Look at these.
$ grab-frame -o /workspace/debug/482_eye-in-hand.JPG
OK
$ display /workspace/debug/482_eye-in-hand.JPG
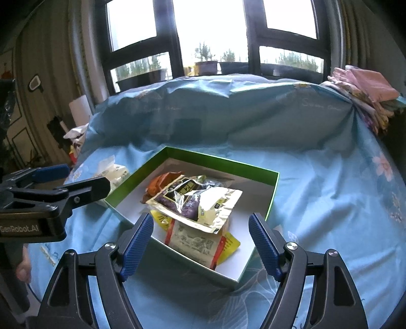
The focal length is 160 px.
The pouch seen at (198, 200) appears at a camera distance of 8.9 inches.
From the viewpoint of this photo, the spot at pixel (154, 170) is 14.2 inches away.
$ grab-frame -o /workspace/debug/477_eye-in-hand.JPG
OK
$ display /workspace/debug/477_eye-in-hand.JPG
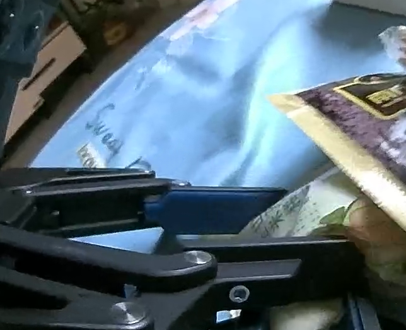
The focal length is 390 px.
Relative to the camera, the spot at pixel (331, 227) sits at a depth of 4.2 inches.
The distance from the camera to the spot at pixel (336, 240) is 3.9 inches.
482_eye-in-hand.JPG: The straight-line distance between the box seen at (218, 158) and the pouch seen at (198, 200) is 4.6 inches.
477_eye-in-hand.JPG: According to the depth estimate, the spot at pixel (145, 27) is 84.5 inches from the camera.
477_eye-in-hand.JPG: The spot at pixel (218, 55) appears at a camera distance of 11.6 inches.
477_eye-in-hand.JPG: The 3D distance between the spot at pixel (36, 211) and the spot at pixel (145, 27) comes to 86.1 inches.
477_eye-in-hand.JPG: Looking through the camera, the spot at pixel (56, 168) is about 6.6 inches away.
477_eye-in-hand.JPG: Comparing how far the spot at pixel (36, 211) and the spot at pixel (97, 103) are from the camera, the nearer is the spot at pixel (36, 211).
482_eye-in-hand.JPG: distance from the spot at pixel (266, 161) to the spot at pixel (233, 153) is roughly 3.8 inches
